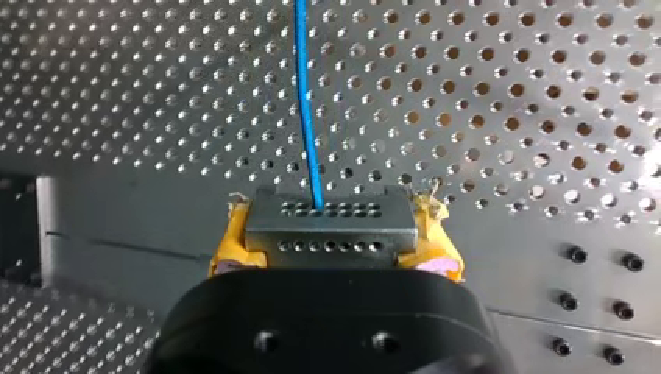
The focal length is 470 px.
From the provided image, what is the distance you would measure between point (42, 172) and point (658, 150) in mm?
452

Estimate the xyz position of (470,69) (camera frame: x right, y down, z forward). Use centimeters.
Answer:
(8.7, -7.6, 28.8)

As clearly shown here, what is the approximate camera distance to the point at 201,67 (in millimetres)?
339

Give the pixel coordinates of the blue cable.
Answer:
[306,100]

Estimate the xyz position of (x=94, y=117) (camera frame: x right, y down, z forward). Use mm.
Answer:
(-188, -60, 375)

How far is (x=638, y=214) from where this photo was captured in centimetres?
27.3

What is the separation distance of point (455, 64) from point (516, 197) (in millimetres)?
90

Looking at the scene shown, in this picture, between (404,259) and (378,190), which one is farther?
(378,190)

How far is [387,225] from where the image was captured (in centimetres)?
11.6

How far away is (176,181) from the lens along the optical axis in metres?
0.36

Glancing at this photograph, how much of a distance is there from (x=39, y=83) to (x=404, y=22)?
300mm

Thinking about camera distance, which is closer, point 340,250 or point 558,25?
point 340,250

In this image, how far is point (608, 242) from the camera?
11.01 inches

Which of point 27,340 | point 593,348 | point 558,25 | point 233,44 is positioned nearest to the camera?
point 558,25

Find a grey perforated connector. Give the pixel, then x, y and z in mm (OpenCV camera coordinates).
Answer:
(328, 234), at (0, 11, 116)

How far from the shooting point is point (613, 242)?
27.9cm

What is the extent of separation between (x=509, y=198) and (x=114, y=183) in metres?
0.30

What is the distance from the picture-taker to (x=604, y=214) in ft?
0.91

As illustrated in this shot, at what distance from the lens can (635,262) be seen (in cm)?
27.6
